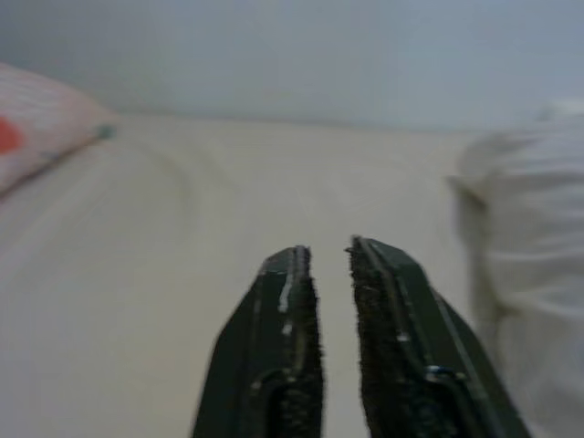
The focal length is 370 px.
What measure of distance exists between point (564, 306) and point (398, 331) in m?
0.233

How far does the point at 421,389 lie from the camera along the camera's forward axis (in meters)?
0.060

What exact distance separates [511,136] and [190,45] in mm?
674

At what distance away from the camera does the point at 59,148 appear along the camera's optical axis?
58.8 centimetres

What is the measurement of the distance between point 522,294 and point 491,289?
87mm

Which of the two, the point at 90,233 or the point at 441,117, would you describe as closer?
the point at 90,233

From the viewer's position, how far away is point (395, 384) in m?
0.065

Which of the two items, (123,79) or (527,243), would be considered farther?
(123,79)

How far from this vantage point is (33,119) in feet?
1.797

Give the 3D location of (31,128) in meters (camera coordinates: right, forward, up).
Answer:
(-0.380, 0.537, 0.135)

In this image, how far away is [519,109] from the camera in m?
0.851

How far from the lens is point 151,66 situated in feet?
2.751

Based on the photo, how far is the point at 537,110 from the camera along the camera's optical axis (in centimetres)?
85.1

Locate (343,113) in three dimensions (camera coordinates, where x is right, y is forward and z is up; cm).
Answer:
(11.5, 87.6, 25.3)

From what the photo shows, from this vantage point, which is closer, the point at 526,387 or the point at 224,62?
the point at 526,387

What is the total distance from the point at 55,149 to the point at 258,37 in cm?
47.4

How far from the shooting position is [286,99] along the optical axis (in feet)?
2.841
